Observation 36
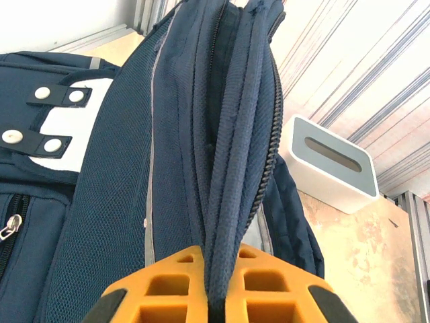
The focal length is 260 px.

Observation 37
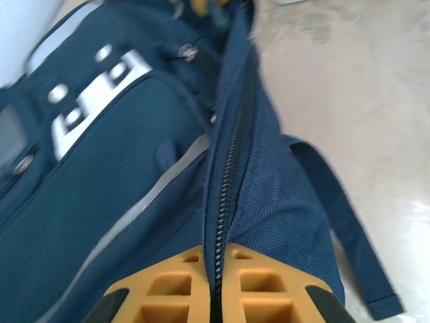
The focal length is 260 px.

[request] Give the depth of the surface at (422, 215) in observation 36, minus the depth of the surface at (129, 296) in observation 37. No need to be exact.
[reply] 50 cm
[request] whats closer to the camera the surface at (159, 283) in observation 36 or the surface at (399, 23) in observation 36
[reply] The surface at (159, 283) in observation 36
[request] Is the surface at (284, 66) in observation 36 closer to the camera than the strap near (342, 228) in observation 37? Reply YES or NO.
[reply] NO
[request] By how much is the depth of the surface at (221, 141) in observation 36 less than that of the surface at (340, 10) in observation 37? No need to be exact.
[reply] 28 cm
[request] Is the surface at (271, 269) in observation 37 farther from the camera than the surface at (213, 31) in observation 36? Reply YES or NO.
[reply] NO
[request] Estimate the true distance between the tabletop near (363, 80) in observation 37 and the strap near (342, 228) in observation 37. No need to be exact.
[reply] 18 cm
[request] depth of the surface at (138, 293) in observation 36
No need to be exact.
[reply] 6 cm
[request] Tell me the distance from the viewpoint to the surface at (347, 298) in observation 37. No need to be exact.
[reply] 22 cm
